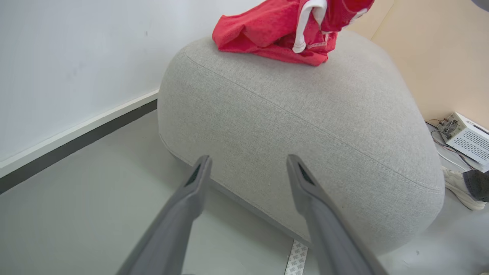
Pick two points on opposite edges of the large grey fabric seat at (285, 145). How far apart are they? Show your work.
Physical size ≈ 50.5 cm
Edge pixels: (171, 152), (430, 138)
Size in the image = √((430 − 171)² + (152 − 138)²) = 259 px
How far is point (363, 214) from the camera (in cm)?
28.9
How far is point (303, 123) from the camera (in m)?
0.29
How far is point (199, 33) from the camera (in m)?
0.67
